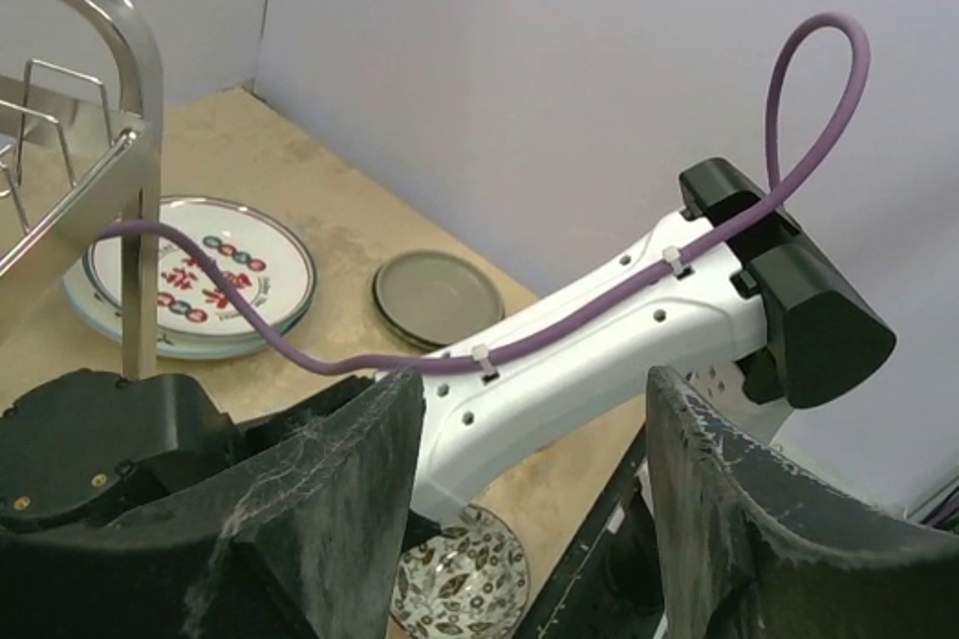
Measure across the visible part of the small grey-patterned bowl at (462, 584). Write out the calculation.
Physical span ≈ 10.5 cm
Edges: (405, 631), (520, 546)
Apparent span = √((520 - 405)² + (631 - 546)²) = 143 px
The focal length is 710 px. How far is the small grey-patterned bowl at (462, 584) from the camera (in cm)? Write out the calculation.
Depth = focal length × physical span / apparent span = 710 × 10.5 / 143 = 52.1 cm
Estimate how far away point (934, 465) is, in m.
0.77
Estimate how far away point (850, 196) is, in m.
0.70
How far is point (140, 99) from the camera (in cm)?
28.5
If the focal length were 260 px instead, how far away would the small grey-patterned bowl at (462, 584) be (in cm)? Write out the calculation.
Depth = focal length × physical span / apparent span = 260 × 10.5 / 143 = 19.1 cm
